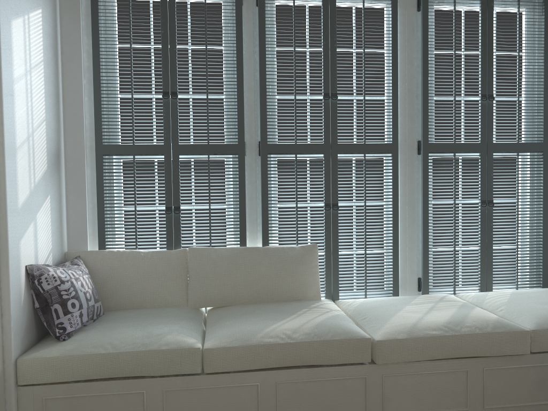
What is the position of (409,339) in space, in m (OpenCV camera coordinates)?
(0.63, 0.62, 2.20)

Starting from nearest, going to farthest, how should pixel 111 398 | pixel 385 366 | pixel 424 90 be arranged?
pixel 111 398
pixel 385 366
pixel 424 90

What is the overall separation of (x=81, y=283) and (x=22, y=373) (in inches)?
19.3

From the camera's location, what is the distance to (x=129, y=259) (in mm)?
2703

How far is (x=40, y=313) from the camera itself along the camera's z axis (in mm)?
2189

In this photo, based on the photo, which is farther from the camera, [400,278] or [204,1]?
[400,278]

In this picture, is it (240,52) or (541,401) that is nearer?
(541,401)

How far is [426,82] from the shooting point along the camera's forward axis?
296cm

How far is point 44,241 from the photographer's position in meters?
2.37

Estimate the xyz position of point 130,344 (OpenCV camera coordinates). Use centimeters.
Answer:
(-64, 62, 211)

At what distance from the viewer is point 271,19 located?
9.51 ft

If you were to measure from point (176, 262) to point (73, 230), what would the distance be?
2.08 feet

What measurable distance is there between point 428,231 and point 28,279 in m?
2.27

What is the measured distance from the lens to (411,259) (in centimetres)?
306

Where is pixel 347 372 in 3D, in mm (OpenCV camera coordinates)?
(338, 774, 2195)

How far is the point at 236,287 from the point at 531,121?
2211 mm

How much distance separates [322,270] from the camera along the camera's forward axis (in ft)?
9.63

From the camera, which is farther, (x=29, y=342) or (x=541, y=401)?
(x=541, y=401)

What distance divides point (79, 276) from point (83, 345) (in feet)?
1.39

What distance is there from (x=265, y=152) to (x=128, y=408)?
5.08ft

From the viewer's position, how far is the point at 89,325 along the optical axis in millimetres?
2363

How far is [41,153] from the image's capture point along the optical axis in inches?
93.1

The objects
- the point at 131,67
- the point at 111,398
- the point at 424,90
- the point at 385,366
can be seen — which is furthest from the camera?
the point at 424,90
